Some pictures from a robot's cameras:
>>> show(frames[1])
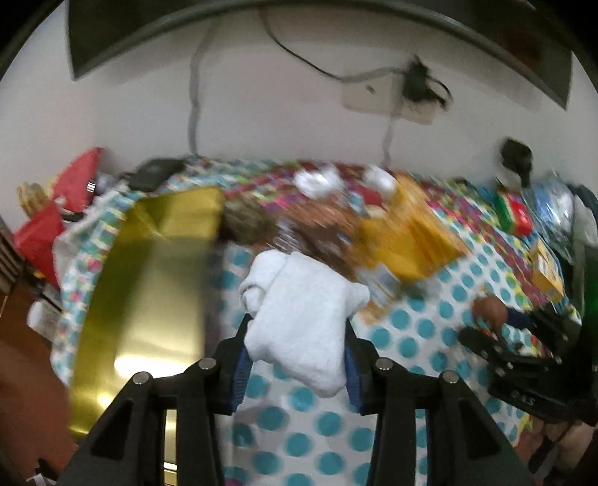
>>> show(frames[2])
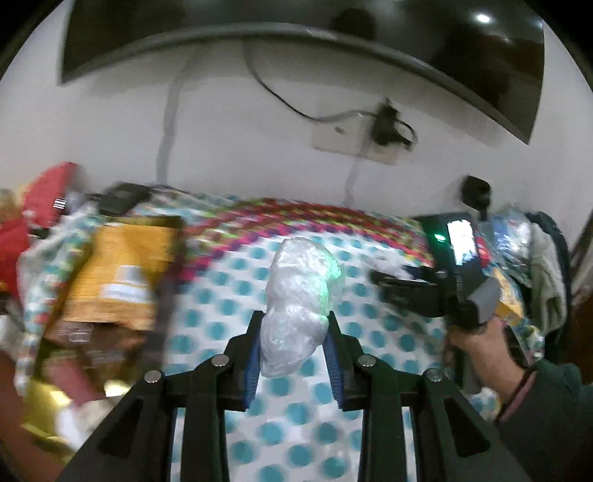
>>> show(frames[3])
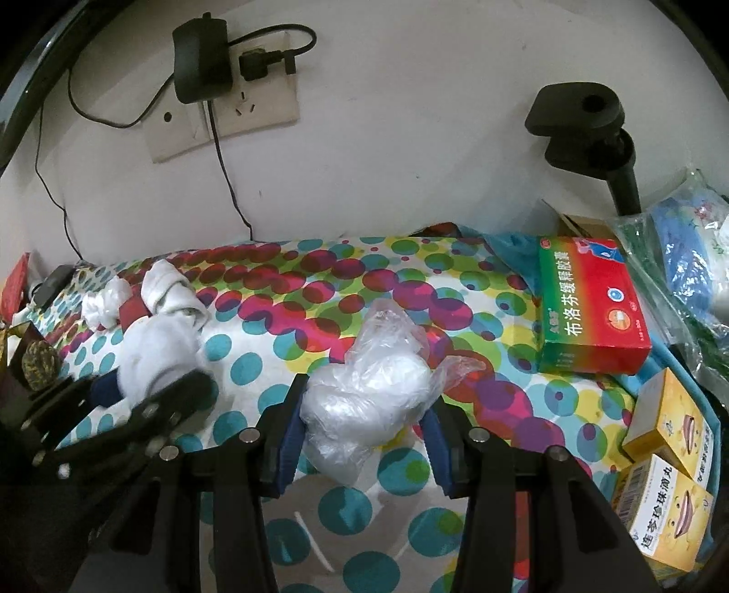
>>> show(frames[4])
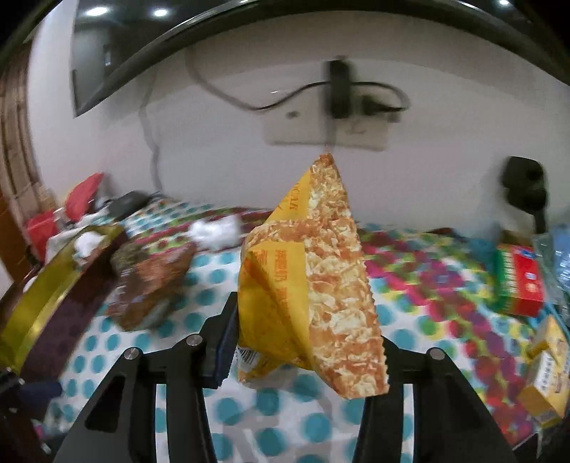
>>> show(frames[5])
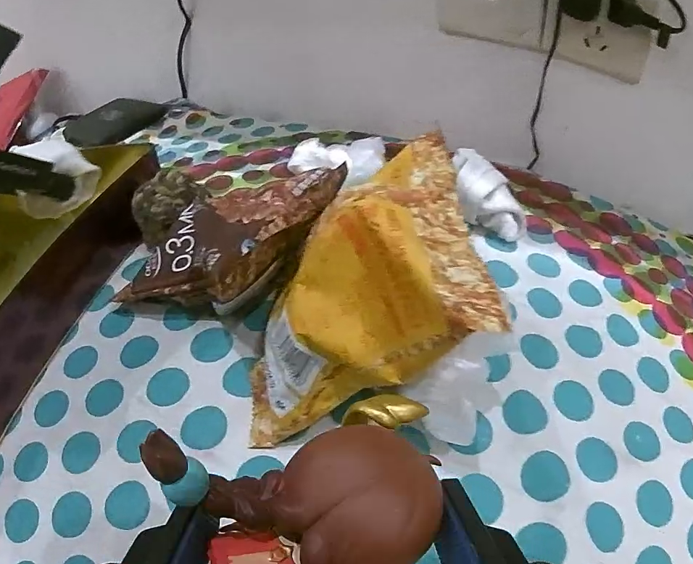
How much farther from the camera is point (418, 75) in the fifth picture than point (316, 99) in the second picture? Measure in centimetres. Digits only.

6

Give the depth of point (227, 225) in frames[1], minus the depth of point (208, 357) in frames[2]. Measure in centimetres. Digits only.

6

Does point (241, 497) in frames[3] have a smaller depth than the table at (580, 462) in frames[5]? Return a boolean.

true

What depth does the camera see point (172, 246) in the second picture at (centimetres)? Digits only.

24

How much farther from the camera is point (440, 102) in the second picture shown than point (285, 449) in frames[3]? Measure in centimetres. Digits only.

21

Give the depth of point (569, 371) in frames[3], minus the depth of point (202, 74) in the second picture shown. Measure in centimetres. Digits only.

-14

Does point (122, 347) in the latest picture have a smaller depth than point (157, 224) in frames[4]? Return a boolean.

true

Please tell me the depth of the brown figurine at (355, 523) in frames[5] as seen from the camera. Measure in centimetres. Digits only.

8

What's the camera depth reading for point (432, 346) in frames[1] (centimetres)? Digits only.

20

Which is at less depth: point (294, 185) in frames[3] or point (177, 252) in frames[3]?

point (294, 185) in frames[3]

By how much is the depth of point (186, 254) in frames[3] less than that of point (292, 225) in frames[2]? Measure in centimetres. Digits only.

11

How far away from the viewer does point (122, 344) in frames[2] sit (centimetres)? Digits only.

15

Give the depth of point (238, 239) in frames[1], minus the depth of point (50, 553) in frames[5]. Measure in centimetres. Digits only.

13

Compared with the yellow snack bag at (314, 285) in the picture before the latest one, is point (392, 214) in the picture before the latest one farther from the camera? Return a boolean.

true

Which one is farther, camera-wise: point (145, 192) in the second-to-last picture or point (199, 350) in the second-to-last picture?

point (145, 192) in the second-to-last picture

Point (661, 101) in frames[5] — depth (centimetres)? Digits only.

28

